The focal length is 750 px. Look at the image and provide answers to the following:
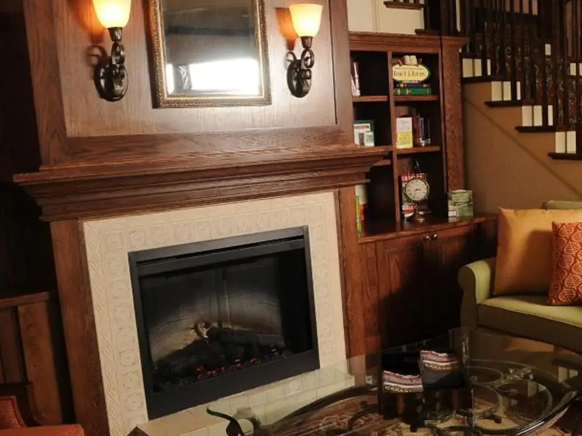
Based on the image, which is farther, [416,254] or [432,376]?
[416,254]

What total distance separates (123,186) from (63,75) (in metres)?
0.50

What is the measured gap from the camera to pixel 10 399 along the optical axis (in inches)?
111

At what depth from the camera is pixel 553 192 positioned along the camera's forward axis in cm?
460

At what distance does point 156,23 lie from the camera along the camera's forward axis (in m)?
3.51

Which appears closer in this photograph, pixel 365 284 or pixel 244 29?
pixel 244 29

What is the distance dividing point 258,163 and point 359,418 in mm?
1466

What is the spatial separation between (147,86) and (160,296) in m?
1.00

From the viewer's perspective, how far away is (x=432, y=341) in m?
3.18

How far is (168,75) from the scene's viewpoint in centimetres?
356

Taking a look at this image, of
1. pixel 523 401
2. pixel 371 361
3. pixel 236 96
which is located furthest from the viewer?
pixel 236 96

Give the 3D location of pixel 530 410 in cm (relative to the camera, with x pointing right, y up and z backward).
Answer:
(84, -69, -254)

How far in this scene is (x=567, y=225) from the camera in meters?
3.68

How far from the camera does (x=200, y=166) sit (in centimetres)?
359

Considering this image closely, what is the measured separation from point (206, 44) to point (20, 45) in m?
0.75

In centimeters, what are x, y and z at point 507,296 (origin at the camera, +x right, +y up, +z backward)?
(116, -42, -389)

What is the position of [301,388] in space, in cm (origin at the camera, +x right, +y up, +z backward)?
(5, -64, -287)

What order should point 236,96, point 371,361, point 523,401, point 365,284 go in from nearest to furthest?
point 523,401 < point 371,361 < point 236,96 < point 365,284

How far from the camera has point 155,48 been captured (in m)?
3.52

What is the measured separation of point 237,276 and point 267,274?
173mm

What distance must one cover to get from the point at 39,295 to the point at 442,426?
184cm

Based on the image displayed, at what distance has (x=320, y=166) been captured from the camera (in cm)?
400

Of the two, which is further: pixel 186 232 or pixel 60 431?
pixel 186 232
